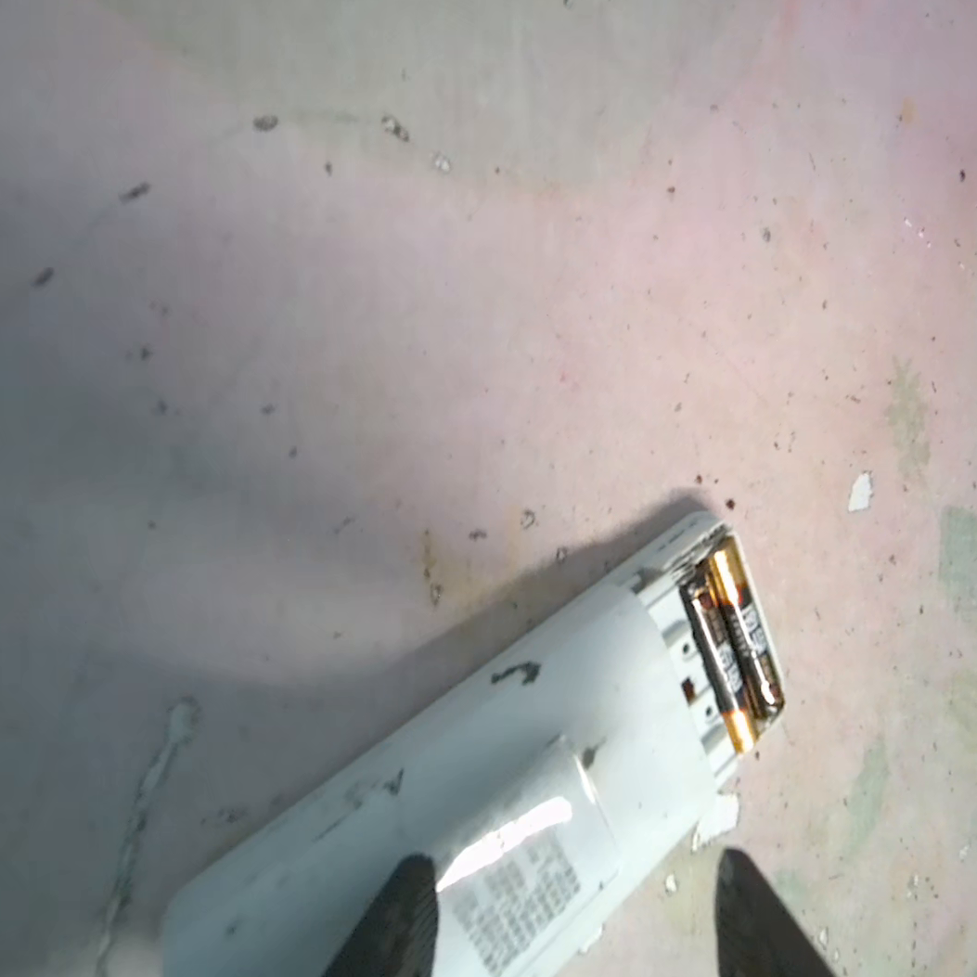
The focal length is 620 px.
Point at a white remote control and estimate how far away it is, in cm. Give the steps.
Pixel: (473, 778)
Endpoints: (408, 722), (577, 952)
Size in the image = √((577 - 408)² + (952 - 722)²) = 285 px
True size ≈ 5.3 cm
Depth = focal length × true size / size in the image = 620 × 5.3 / 285 = 11.5 cm
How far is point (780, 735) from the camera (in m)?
0.171
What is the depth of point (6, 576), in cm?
8.7
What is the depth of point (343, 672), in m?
0.111
